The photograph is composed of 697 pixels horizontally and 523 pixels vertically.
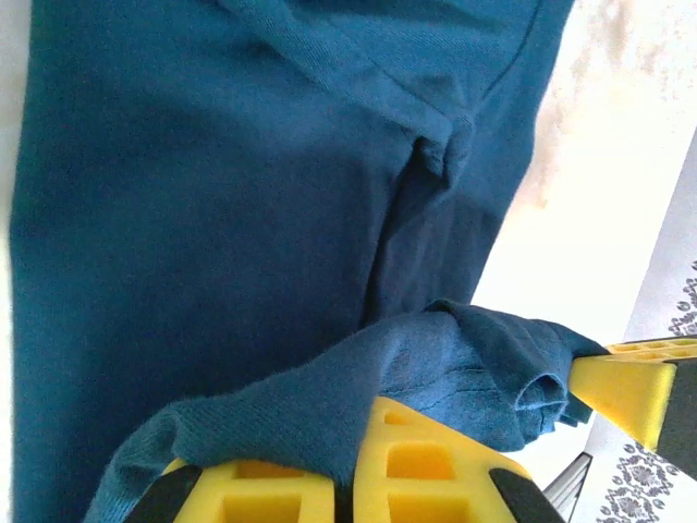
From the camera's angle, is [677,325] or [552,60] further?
[677,325]

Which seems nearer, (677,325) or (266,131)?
(266,131)

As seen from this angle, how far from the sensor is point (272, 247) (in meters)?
0.139

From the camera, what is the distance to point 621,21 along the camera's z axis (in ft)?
0.950

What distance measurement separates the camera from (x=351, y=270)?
0.541 feet

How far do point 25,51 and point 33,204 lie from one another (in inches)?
1.30

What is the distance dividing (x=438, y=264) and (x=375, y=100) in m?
0.096

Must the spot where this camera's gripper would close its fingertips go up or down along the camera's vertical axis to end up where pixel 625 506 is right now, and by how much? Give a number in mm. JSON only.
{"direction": "down", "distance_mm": 345}

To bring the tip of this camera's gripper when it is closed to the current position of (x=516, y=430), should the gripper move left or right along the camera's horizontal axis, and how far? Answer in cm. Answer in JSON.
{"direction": "right", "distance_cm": 5.4}

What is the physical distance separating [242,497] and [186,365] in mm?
80

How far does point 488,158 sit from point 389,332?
0.446ft

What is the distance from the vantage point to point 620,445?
66.8 centimetres

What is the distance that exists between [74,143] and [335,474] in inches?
3.59

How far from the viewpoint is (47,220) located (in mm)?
99

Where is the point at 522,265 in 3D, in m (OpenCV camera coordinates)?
(0.126, 0.000, 0.297)

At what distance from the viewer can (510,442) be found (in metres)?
0.134

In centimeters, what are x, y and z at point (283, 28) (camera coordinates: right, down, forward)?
(-1.5, -6.2, 11.2)

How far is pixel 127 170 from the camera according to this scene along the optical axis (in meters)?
0.105

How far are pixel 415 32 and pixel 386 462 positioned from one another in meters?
0.132

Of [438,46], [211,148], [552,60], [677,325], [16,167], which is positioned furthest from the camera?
[677,325]

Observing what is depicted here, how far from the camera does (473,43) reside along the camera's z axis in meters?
0.162

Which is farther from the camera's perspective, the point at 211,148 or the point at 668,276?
the point at 668,276

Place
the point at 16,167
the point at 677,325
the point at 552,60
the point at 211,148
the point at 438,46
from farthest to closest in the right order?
the point at 677,325 > the point at 552,60 > the point at 438,46 > the point at 211,148 > the point at 16,167

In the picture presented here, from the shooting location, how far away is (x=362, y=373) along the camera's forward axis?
79 millimetres

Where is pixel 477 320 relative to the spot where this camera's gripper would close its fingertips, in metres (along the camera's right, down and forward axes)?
(0.040, -0.018, 0.034)

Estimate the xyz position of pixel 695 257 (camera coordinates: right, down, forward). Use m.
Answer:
(0.491, -0.010, 0.588)

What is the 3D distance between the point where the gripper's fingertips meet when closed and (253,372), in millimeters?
62
